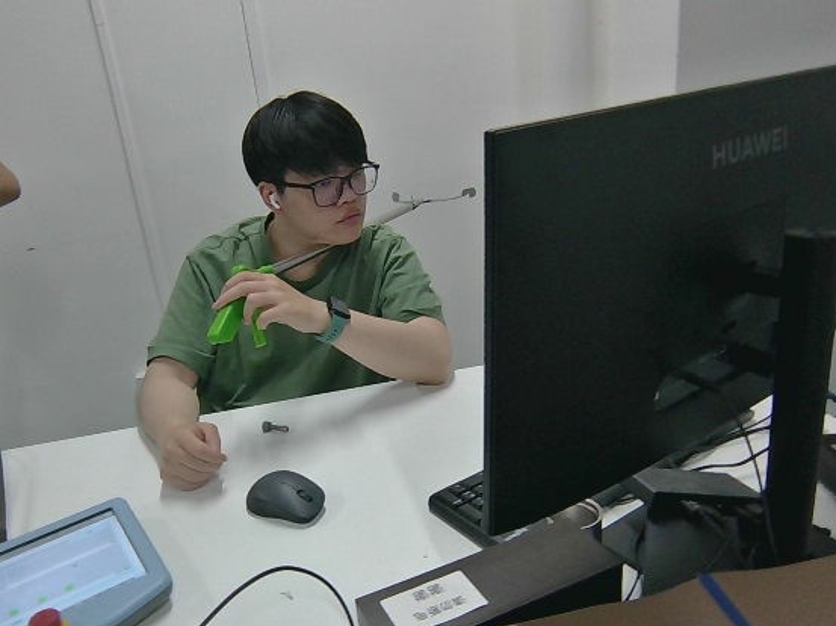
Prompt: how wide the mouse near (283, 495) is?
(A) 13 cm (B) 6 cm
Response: B

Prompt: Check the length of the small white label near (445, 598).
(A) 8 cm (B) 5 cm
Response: A

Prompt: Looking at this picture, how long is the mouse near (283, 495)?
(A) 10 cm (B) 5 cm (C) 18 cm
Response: A

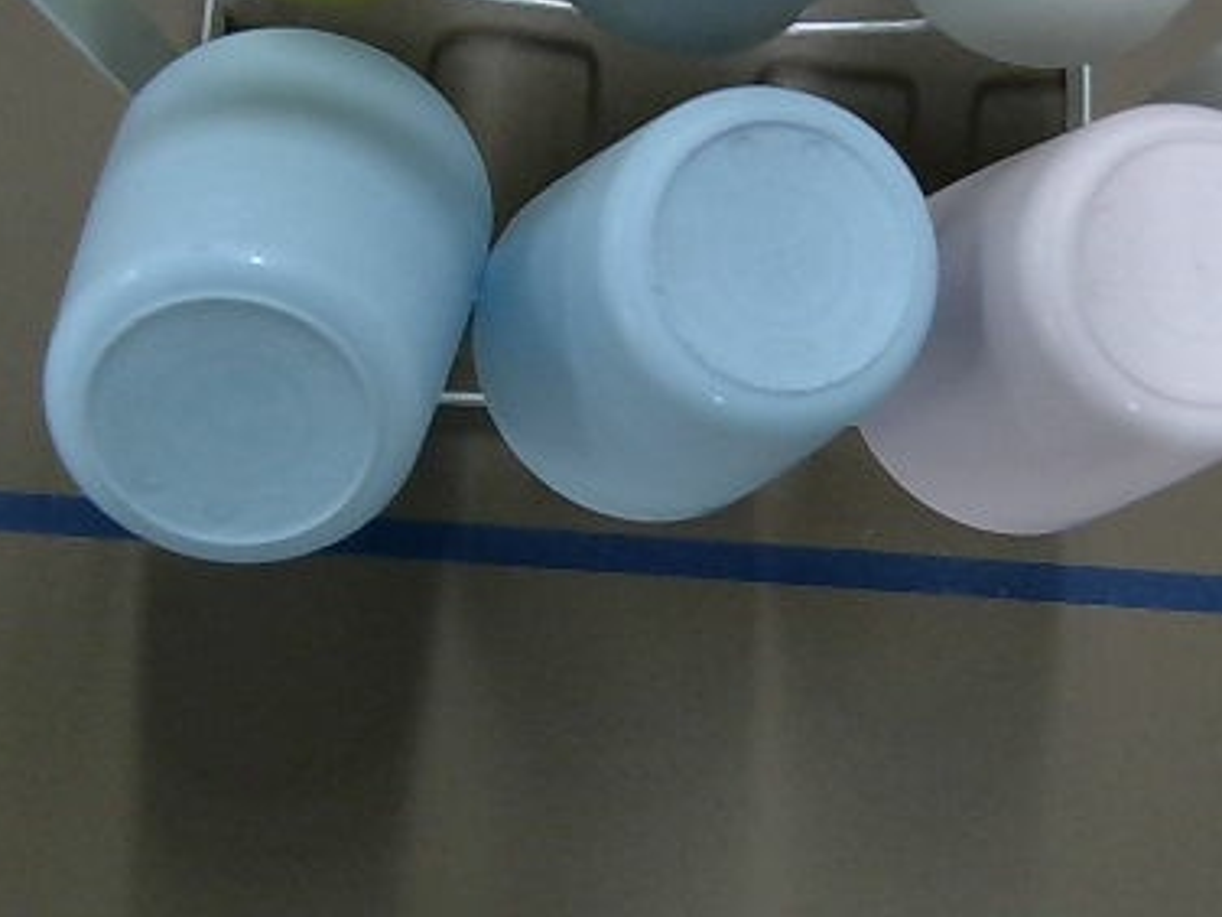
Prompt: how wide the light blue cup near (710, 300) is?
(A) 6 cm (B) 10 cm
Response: A

